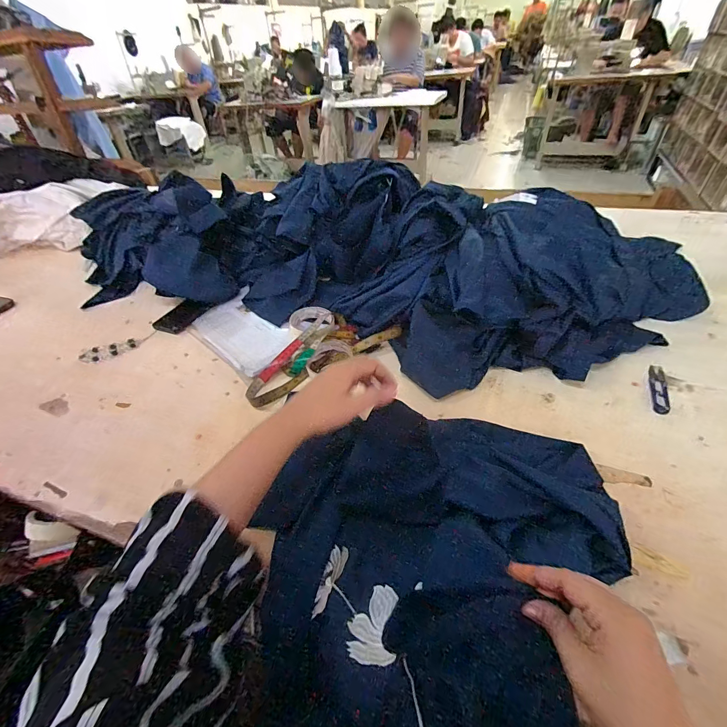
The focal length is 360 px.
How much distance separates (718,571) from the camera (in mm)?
372

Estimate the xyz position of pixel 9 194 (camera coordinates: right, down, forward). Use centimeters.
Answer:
(-104.6, -49.9, 106.6)

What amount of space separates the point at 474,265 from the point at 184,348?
1.895 feet

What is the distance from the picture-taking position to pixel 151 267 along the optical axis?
814 mm

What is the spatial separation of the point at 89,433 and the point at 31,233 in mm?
973

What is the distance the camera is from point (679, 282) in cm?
70.9

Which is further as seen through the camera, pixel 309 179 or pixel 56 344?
pixel 309 179

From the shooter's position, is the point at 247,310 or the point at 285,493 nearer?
the point at 285,493

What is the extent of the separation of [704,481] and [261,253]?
0.858 m

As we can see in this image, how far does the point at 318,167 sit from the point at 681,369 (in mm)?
857

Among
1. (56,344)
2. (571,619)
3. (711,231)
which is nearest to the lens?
(571,619)

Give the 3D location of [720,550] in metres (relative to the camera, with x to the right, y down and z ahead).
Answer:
(0.383, 0.200, 0.386)

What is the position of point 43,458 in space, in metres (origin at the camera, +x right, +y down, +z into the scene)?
(-0.485, 0.144, 0.547)

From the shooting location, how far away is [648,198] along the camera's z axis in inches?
49.12

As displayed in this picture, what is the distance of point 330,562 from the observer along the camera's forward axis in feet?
1.258

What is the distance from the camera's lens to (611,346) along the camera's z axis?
60.0 cm

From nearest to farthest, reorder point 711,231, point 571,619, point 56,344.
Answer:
1. point 571,619
2. point 56,344
3. point 711,231

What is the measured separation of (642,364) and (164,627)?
2.331ft

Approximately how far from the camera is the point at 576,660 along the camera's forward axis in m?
0.239

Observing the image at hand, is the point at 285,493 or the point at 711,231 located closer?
the point at 285,493

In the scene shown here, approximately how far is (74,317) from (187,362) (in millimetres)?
393

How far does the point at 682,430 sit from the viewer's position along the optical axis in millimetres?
493

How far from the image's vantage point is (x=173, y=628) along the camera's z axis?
0.290 m
